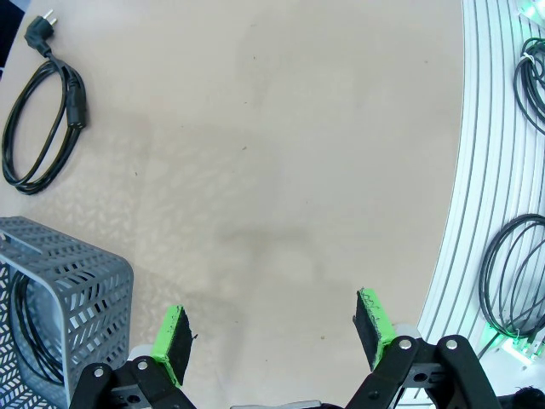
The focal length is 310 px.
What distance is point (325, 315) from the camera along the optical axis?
286 millimetres

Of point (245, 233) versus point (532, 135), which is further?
point (532, 135)

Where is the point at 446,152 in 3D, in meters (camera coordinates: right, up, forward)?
(0.173, 0.055, 0.269)

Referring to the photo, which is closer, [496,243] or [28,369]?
[28,369]

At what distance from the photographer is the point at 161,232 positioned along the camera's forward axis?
0.29 meters

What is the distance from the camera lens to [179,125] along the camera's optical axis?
281mm

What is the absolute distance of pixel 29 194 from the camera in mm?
294

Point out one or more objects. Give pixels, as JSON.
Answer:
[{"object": "cable", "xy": [25, 336]}]

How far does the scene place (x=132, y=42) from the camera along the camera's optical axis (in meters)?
0.28

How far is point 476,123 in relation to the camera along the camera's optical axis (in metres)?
0.41

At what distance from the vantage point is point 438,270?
0.43 metres

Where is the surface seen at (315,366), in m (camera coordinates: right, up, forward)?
(0.045, -0.165, 0.290)

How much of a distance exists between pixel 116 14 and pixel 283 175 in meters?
0.27

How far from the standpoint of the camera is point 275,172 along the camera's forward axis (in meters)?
0.28

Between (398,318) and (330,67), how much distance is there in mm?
256

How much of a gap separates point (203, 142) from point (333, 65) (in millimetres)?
145

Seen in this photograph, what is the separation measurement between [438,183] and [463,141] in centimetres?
21.1
